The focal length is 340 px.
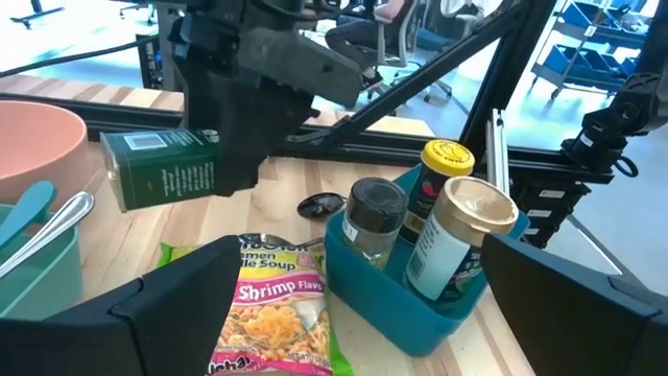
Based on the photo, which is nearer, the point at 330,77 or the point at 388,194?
the point at 330,77

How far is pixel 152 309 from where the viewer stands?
0.205 ft

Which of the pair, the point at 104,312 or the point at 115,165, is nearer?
the point at 104,312

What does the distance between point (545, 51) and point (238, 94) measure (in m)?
4.514

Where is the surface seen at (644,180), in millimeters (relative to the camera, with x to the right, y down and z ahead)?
(2438, -87, 2641)

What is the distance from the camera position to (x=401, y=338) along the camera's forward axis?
26.4cm

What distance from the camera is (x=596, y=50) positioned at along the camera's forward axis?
362.4 centimetres

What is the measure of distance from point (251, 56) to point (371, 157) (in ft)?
1.193

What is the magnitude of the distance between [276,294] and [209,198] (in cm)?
18.1

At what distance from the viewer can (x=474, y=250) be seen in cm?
25.3

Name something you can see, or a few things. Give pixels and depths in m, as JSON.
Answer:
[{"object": "shrimp ramen packet", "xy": [278, 312], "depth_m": 0.238}, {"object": "tin", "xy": [162, 166], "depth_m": 0.187}]

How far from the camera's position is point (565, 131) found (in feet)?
9.850

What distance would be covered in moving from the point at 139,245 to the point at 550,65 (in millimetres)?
4452

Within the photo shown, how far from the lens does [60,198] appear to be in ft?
0.940

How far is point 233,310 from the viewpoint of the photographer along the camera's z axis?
23.5 cm

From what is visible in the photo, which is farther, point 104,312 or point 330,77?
point 330,77

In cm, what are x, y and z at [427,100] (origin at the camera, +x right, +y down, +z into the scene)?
(88.3, -87.3, 326.2)

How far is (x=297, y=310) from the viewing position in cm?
24.2
